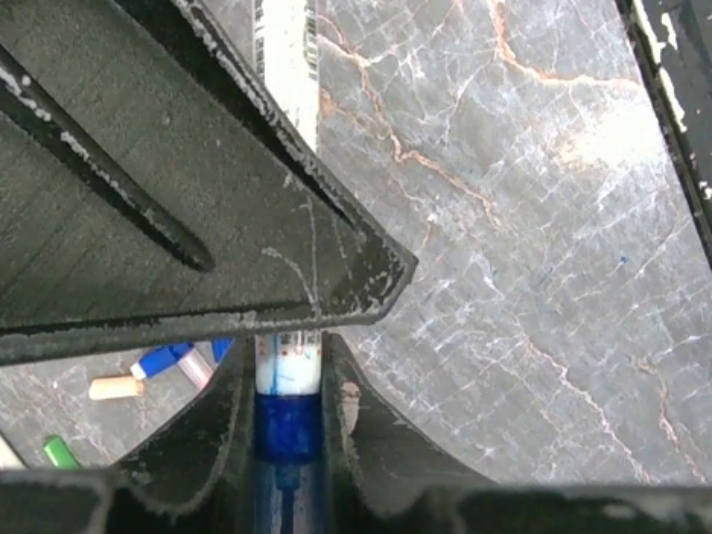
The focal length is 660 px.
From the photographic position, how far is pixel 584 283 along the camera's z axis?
334mm

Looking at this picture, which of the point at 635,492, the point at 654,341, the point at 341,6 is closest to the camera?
the point at 635,492

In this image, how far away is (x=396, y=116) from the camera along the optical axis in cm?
31.9

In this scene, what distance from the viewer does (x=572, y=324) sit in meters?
0.341

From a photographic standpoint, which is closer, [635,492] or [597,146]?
[635,492]

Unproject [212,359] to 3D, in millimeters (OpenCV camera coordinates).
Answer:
(-83, 53, 373)

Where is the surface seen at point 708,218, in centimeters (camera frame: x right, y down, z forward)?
(16.1, -2.2, 31.6)

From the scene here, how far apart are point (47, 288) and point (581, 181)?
28.2 centimetres

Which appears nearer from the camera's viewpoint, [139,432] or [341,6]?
[341,6]

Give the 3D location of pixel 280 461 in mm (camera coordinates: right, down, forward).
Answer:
(-13, 33, 110)

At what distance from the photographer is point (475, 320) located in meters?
0.347

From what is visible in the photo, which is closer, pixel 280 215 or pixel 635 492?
pixel 635 492

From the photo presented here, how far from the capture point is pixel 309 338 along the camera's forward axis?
4.60 inches

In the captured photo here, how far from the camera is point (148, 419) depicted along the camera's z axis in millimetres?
393

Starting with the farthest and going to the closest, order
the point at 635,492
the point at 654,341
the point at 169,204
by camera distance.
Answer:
the point at 654,341 → the point at 169,204 → the point at 635,492

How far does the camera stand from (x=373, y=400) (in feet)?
0.332

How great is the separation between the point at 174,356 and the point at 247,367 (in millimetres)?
264

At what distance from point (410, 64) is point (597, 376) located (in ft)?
0.603

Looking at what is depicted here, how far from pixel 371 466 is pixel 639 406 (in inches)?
12.29

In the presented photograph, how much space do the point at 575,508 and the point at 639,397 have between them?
1.135 feet

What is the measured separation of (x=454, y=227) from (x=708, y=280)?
0.121 meters

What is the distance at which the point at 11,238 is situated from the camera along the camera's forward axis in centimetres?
7.8

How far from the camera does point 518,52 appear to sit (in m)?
0.304
